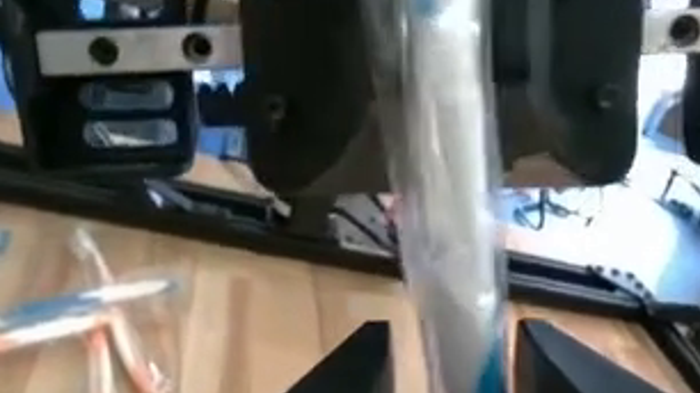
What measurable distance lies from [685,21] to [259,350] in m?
0.42

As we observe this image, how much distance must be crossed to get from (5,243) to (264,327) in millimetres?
198

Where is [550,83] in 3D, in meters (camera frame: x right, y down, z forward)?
(0.038, -0.021, 0.138)

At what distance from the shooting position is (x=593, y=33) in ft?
0.45

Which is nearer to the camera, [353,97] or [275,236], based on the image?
[353,97]

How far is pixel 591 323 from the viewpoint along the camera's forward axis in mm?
713

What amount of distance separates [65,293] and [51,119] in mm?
386

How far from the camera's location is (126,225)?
0.64m

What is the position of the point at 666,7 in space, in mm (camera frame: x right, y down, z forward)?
(68, -40, 156)

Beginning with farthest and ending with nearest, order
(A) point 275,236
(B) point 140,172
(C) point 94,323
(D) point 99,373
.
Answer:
(A) point 275,236, (C) point 94,323, (D) point 99,373, (B) point 140,172

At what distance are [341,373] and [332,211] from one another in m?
0.62

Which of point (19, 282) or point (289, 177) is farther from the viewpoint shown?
point (19, 282)

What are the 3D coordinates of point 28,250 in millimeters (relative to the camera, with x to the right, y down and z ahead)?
(-234, 40, 561)

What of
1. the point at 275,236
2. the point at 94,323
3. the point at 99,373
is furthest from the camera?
the point at 275,236

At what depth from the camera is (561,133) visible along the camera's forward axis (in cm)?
14.0

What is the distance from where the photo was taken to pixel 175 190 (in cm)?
68.2

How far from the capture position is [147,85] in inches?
6.77

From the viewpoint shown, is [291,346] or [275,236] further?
[275,236]

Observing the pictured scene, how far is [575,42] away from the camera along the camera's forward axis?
0.452ft

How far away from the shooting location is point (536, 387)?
0.293 feet

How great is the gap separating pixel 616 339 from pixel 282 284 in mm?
325

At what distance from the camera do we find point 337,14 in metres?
0.14

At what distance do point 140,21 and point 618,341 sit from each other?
2.069 ft
